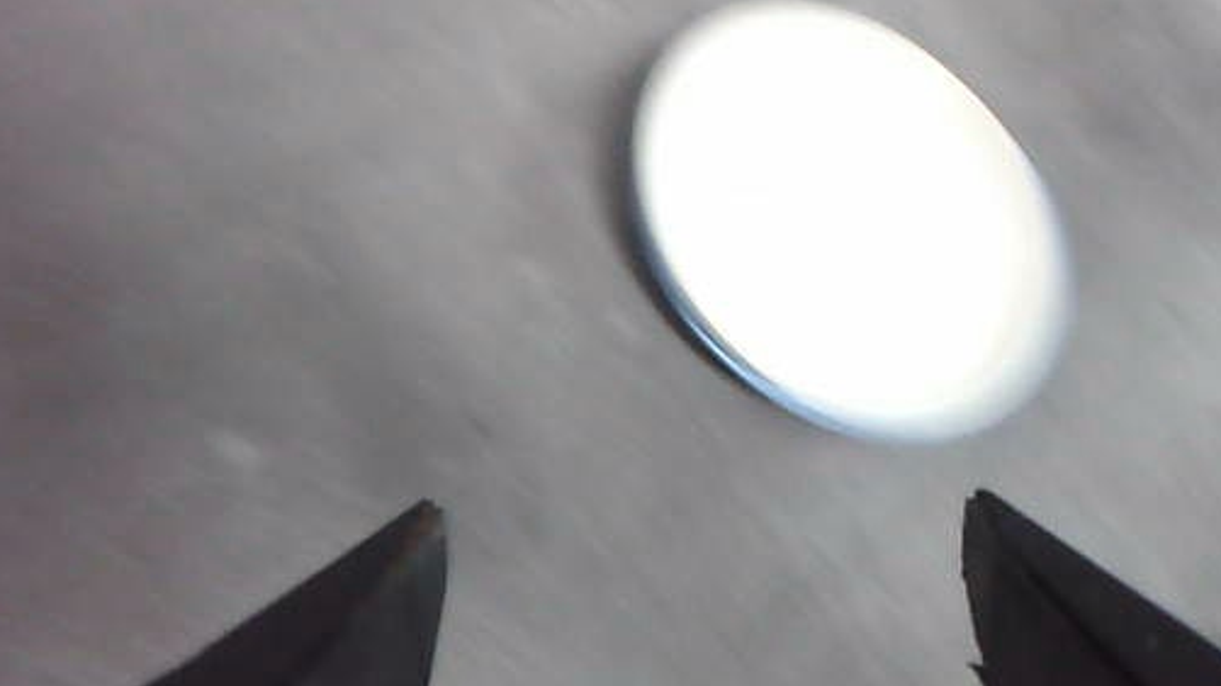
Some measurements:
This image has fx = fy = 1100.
Could you tell me the width of the white plate? In centimetres, please. -> 22.2 centimeters.
Estimate the distance between the camera and the white plate. In centimetres, please. -> 50.2 centimeters.
